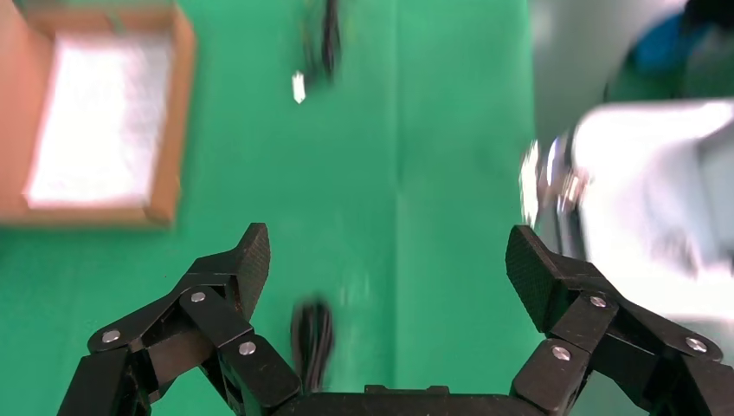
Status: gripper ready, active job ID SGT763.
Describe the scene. A black two-fingered gripper is held open over a green surface. An open brown cardboard box with something white inside is at the upper left, and dark bundled cables lie near the top and bottom. A white container sits at the right, and much of the scene is blurry.
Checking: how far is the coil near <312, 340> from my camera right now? 35.4 centimetres
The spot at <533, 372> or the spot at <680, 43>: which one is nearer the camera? the spot at <533, 372>
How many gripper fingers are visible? There are two gripper fingers visible.
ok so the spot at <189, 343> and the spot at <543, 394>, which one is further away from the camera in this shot the spot at <189, 343>
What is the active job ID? The active job ID is SGT763.
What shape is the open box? Rectangular, with low sides.
